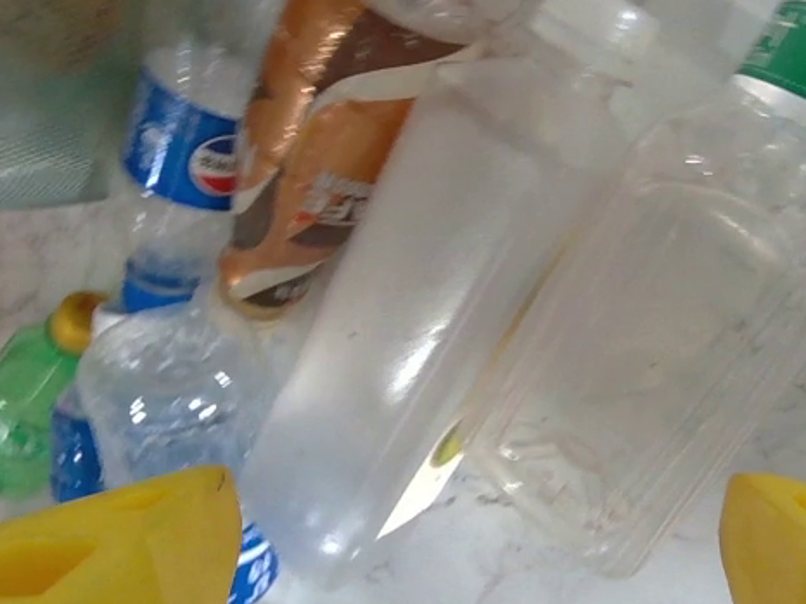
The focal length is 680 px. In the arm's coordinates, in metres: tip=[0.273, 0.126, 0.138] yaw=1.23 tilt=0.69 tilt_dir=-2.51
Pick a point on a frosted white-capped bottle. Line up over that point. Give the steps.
Frosted white-capped bottle: pixel (426, 326)
Going straight down, the gripper lands at: (675, 383)
Offset right in the image ≈ -0.069 m
Offset up in the image ≈ 0.007 m
Image right, in the arm's axes = (cos(yaw), sin(yaw)) = (cos(1.23), sin(1.23)) = (0.334, 0.942)
Image up, in the arm's axes = (-sin(yaw), cos(yaw)) = (-0.942, 0.334)
Move = offset right × image right + offset up × image up = -0.069 × (0.334, 0.942) + 0.007 × (-0.942, 0.334) = (-0.030, -0.063) m
Goal = tip + move = (0.273, 0.126) + (-0.030, -0.063) = (0.243, 0.063) m
Distance to move = √((-0.030)² + (-0.063)²) = 0.070 m
Lined up already (within 0.02 m)? 0.070 ≥ 0.02, so no
